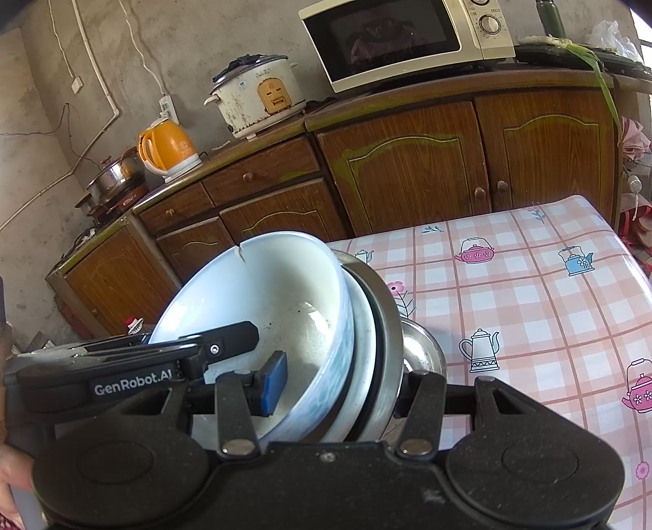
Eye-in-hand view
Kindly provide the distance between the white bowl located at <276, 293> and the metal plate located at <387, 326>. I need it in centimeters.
7.0 cm
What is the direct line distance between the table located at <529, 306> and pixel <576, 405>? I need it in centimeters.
14.3 cm
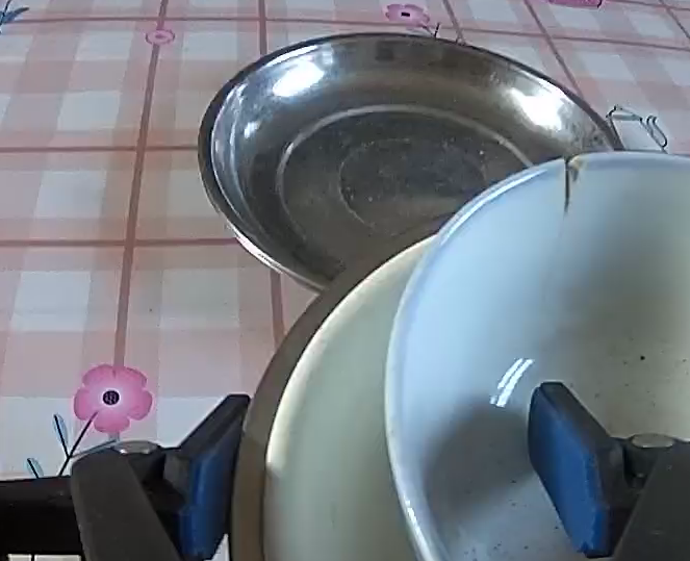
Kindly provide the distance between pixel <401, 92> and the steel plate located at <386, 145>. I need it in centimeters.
4.0 cm
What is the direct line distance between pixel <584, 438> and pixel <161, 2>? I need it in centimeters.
42.7 cm
